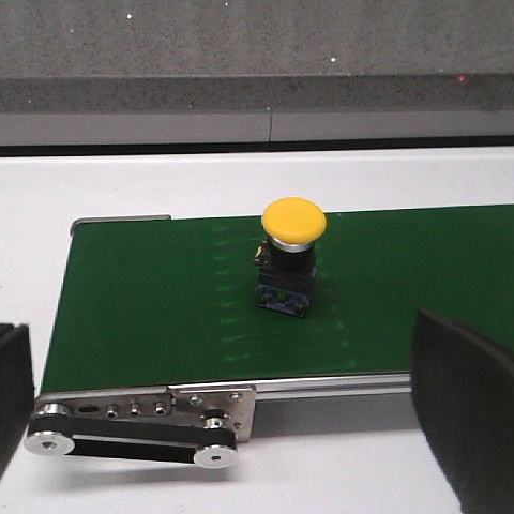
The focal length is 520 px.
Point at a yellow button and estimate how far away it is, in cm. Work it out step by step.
Pixel: (292, 220)
Edge pixels: (262, 220), (326, 220)
Size in pixels = 326 - 262 = 64 px
Physical size ≈ 3.7 cm
Distance = focal length × physical size / size in pixels = 520 × 3.7 / 64 = 30.1 cm
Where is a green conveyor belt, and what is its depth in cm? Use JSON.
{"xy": [157, 311], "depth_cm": 35.4}
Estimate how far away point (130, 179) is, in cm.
57.0
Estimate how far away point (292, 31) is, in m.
0.615
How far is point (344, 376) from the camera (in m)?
0.320
